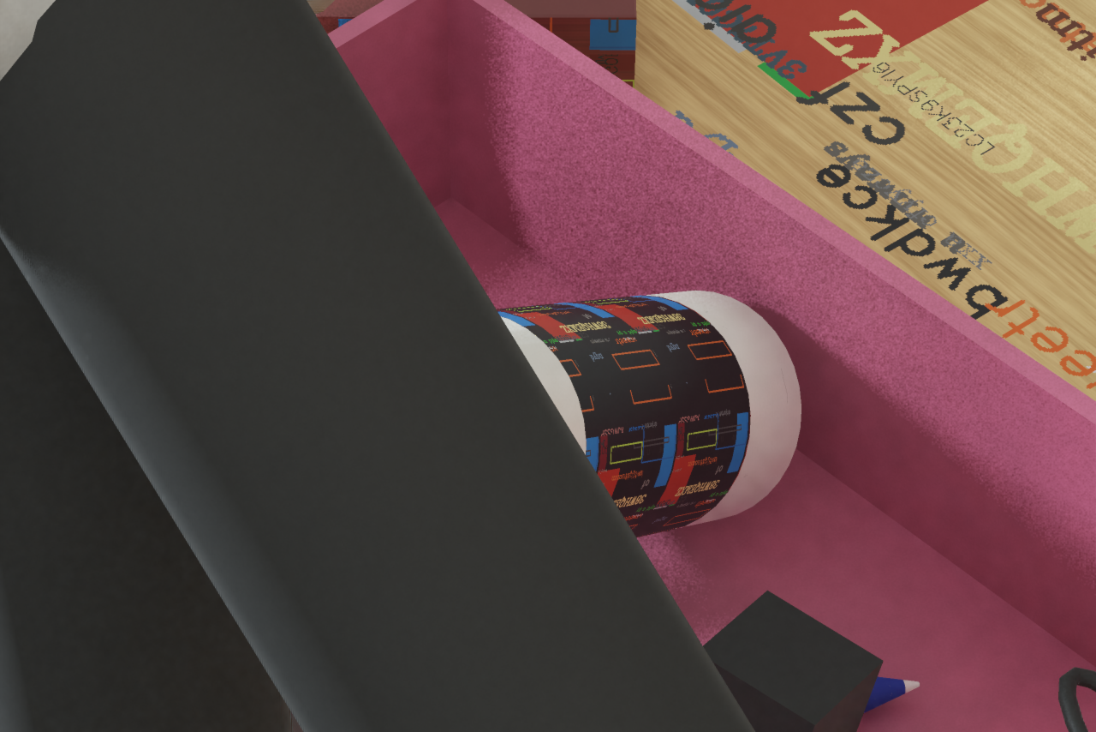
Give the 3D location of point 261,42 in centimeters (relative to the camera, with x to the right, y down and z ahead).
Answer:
(-4.3, -4.9, 49.6)

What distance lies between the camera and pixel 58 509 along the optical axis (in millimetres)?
575

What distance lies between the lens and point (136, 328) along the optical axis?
1.615 feet

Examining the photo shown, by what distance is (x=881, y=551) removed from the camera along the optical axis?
125.1 centimetres

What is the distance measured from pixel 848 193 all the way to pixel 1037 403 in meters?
0.257

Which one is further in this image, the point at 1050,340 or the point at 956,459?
the point at 1050,340

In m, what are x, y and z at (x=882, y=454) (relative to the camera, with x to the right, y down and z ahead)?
(0.127, 0.034, 1.245)

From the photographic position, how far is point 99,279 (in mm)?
493

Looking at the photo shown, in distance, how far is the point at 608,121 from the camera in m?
1.268

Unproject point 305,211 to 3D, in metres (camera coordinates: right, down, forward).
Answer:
(-0.036, -0.023, 0.491)

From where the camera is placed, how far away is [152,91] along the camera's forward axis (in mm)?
488

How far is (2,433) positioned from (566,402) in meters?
0.534

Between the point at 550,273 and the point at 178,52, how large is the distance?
0.868 metres

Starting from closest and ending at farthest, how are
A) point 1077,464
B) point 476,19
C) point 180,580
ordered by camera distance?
point 180,580 → point 1077,464 → point 476,19

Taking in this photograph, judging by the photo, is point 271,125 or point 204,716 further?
point 204,716

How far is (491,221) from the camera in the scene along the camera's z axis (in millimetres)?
1373

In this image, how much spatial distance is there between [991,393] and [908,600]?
0.334 ft

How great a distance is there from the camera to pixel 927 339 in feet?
3.890

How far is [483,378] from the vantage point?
49.9 centimetres

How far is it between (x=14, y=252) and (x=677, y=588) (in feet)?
2.445

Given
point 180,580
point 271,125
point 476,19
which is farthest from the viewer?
point 476,19

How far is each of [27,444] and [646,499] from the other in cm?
59.4
